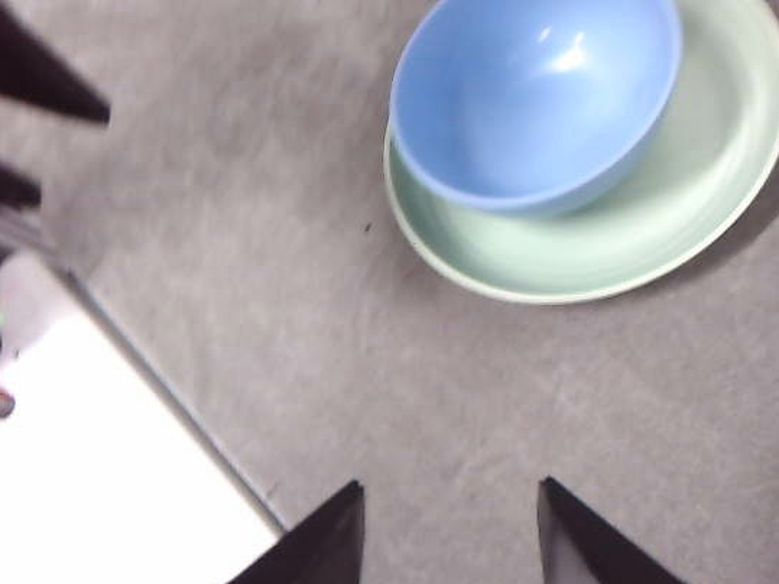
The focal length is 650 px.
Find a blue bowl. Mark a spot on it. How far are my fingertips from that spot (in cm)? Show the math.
Where the fingertips would meet: at (453, 501), depth ≈ 12.3 cm
Blue bowl: at (528, 101), depth ≈ 35.3 cm
Ahead = object depth - fingertip depth = 35.3 - 12.3 = 23.0 cm
Right of the fingertips ≈ 4.2 cm
Down from the fingertips ≈ -16.1 cm
Total distance = sqrt(ahead^2 + right^2 + down^2) = sqrt(23.0^2 + 4.2^2 + (-16.1)^2) = 28.4 cm
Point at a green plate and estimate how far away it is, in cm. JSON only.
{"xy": [717, 145], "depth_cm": 31.3}
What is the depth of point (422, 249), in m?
0.339
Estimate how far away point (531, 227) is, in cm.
34.1
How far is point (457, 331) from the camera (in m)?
0.342
